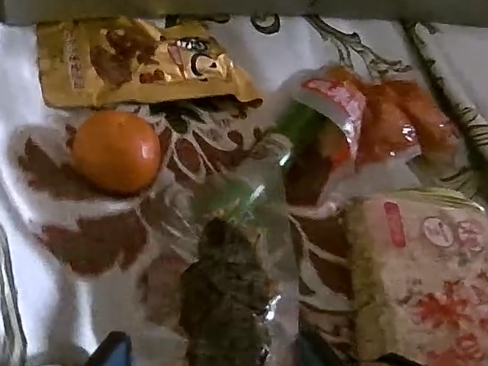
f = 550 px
Query: Should the operator aim the camera further left or right to push the flat golden foil snack pouch out of the frame sooner?
Result: right
Query: Reading the photo row by row from the bottom, which of the flat golden foil snack pouch or the small round orange fruit at x=117, y=151 would you reach first?
Result: the small round orange fruit
